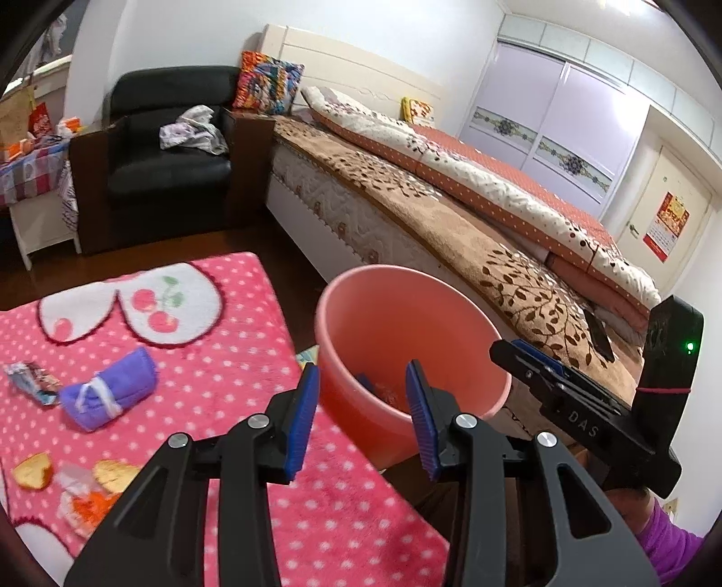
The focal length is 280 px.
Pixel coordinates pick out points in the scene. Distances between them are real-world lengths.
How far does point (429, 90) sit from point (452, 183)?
6.252ft

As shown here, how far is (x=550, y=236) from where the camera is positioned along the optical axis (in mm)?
577

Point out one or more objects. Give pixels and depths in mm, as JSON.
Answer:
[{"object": "pink blanket", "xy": [216, 370], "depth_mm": 213}]

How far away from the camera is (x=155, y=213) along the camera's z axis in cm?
87.0

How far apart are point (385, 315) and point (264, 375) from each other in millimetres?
204

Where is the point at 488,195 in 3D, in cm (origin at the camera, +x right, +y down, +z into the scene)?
(35.6, -28.6, 68.7)

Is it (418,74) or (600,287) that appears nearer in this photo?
(600,287)

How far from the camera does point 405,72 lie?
1.65m

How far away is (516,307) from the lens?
18.38 inches

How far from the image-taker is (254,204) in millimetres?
1171

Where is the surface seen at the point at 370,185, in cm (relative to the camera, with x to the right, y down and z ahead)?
(2.3, -29.7, 69.8)

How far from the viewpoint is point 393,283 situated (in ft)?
1.19

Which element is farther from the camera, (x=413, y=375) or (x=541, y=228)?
(x=541, y=228)

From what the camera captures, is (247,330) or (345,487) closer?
(345,487)

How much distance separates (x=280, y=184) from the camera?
108.4cm

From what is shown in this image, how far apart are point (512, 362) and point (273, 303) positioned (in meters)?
0.25

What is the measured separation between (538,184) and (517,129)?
1.23 m

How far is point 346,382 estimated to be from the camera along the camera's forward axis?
0.686ft
